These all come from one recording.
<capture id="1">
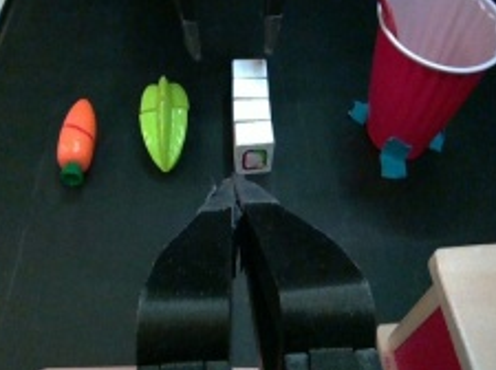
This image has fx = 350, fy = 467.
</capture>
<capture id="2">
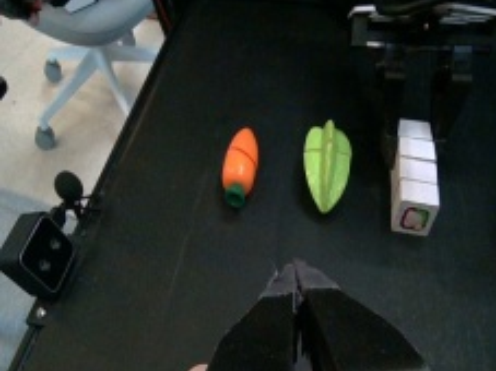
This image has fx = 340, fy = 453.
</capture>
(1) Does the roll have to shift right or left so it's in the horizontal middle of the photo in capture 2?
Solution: left
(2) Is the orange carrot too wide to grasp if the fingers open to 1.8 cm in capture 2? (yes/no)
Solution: yes
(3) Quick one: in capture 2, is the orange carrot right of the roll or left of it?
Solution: left
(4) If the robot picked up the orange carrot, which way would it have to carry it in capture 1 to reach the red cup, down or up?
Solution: up
